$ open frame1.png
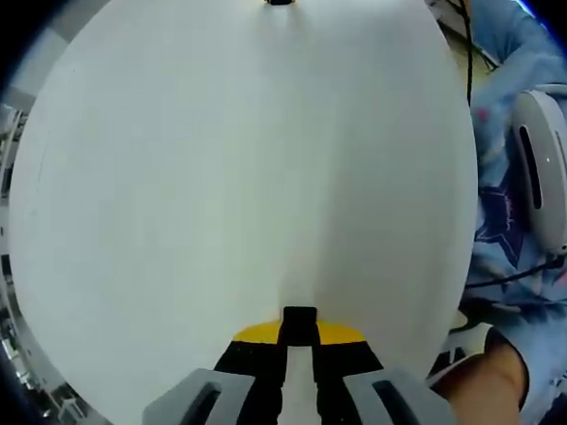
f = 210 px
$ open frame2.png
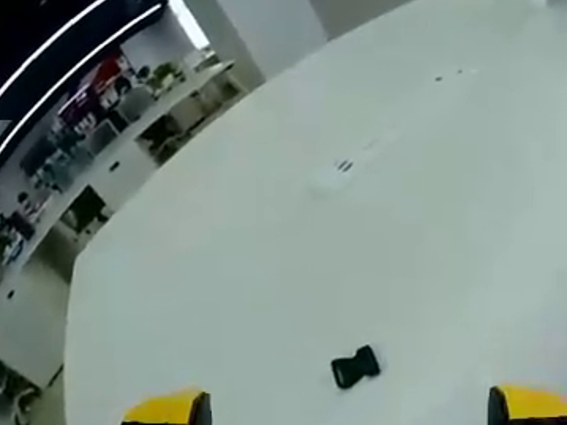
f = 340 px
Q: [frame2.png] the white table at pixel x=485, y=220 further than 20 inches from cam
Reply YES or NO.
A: NO
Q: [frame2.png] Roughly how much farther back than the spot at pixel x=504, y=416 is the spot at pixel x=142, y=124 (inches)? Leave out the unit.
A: 85.4
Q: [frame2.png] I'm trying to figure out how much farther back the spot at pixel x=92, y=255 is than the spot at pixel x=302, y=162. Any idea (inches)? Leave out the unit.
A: 10.2
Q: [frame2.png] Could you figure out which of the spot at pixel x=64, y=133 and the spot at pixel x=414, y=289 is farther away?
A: spot at pixel x=64, y=133
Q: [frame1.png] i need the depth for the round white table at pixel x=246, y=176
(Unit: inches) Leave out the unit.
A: 4.9
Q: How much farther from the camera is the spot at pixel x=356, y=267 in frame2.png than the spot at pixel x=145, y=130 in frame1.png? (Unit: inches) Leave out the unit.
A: 4.8
